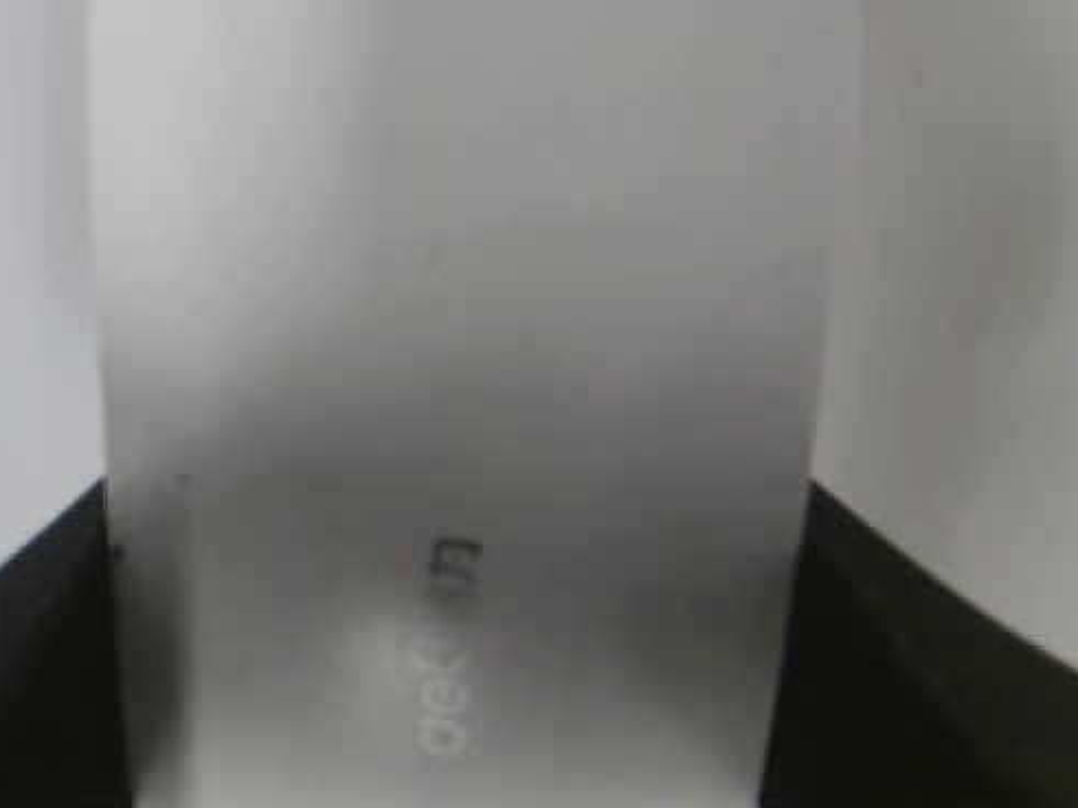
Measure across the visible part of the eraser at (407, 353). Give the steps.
True size: about 5.8 cm
Edges: (102, 353), (820, 353)
Apparent size = 820 - 102 = 718 px
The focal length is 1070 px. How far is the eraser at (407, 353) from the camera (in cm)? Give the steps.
Depth = focal length * true size / apparent size = 1070 * 5.8 / 718 = 8.6 cm
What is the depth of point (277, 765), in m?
0.096
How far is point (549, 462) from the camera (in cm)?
8.8
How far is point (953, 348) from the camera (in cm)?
17.3
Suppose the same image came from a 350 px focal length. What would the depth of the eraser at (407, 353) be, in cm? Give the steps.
Depth = focal length * true size / apparent size = 350 * 5.8 / 718 = 2.8 cm
